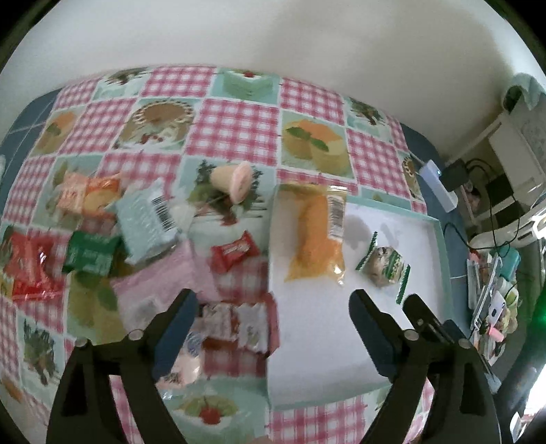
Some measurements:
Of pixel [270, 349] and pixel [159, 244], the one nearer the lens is pixel [270, 349].
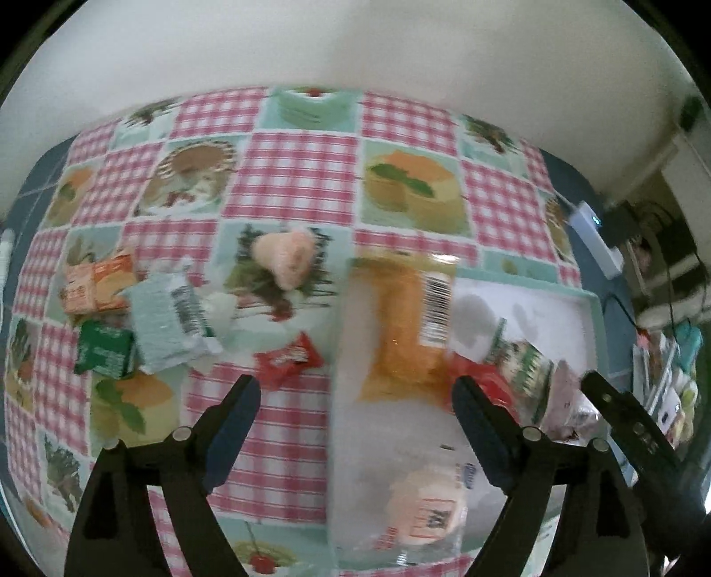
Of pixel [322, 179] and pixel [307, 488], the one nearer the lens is pixel [307, 488].
